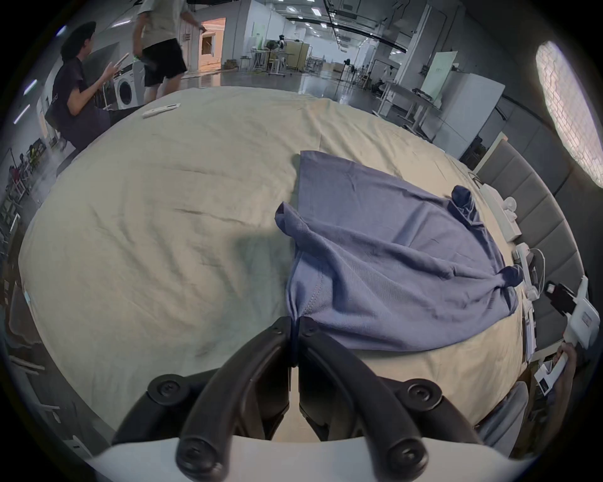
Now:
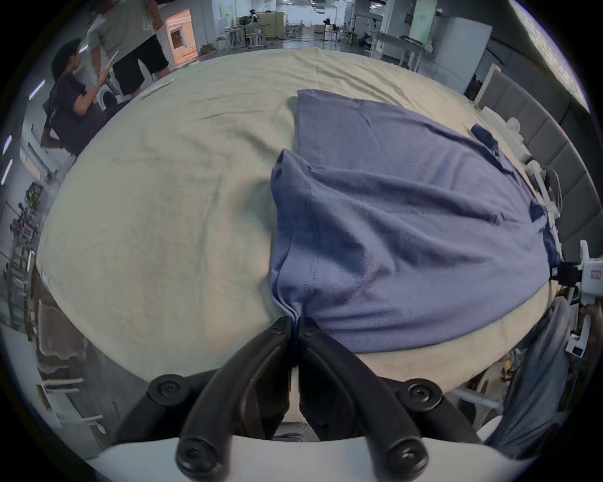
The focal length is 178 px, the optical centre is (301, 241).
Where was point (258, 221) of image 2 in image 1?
hidden
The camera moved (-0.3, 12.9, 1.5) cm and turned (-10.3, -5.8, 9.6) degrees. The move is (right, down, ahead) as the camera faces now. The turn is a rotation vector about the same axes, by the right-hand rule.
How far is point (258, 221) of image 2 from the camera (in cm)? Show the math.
Match in image 1: hidden, so can't triangulate
Depth ≈ 13.1 cm
